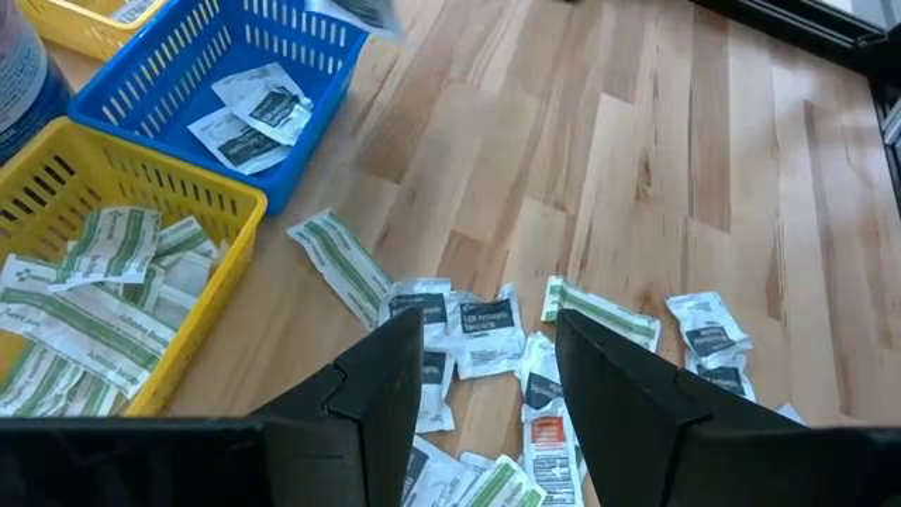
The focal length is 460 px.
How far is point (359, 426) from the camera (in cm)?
5.7
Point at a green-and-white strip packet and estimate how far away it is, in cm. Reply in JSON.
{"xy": [358, 280], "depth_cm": 28.3}
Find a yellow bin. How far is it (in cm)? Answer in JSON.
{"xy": [79, 171], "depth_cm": 24.2}
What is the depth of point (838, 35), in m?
0.514
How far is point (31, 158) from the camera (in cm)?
21.7
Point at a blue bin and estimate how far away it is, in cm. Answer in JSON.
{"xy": [207, 40], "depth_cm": 30.9}
